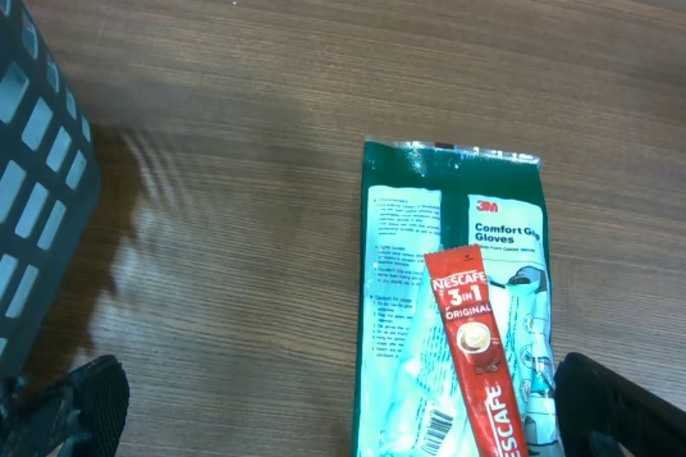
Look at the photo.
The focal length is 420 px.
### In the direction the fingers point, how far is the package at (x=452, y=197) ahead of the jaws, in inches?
Roughly 8.0 in.

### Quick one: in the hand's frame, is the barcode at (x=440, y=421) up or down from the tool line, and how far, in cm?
The gripper should go 11.6 cm down.

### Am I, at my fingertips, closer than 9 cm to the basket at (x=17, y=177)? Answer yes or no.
no

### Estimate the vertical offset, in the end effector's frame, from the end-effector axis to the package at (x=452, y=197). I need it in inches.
It's 1.4 in down in the gripper's frame.

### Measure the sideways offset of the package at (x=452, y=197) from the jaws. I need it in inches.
It comes to 3.0 in to the right.

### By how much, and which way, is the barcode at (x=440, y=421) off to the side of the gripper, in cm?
Something like 5.2 cm to the right.

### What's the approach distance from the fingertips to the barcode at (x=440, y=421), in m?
Close to 0.083 m.

